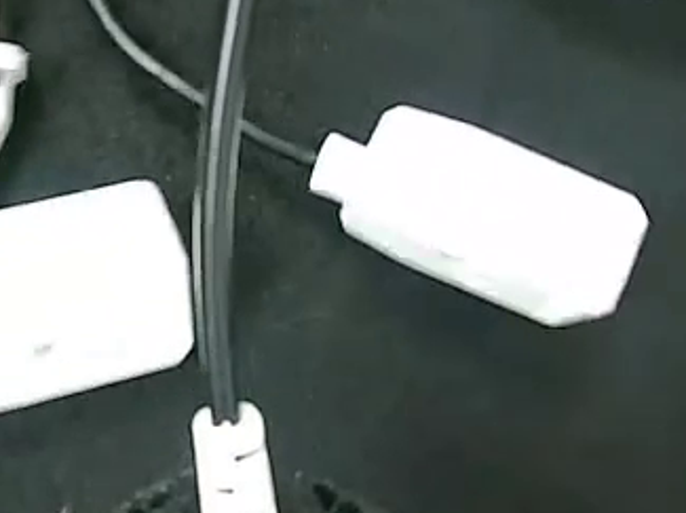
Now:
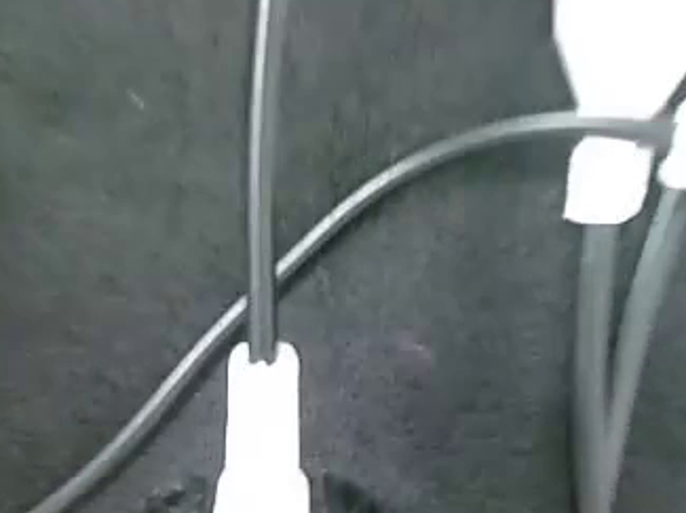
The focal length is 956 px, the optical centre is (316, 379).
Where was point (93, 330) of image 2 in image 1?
out of view
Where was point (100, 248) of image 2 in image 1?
out of view
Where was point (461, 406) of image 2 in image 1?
out of view
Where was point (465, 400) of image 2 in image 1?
out of view
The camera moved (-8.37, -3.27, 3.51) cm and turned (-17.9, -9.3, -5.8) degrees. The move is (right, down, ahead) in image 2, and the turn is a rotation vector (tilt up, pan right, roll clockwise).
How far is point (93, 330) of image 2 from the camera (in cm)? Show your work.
In image 1: out of view, so can't triangulate
Estimated depth ≈ 15.2 cm
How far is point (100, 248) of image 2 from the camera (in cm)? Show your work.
In image 1: out of view, so can't triangulate
Estimated depth ≈ 14.7 cm
